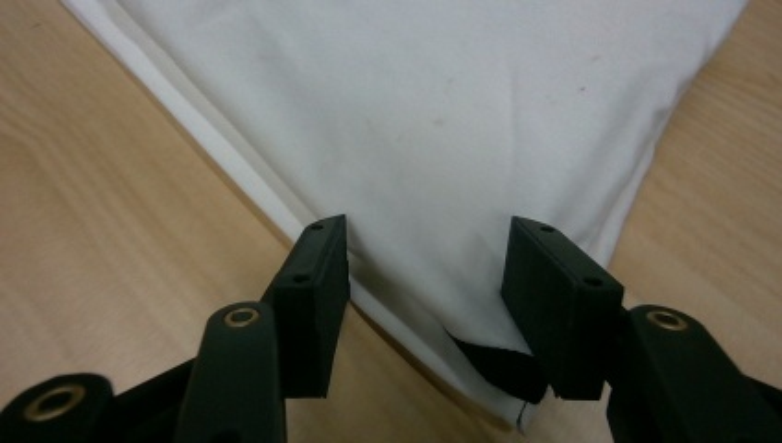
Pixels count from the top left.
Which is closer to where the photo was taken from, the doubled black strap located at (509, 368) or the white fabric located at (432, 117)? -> doubled black strap
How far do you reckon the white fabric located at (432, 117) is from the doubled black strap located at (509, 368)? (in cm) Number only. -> 7.8
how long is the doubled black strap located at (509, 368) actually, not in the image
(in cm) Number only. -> 2.2
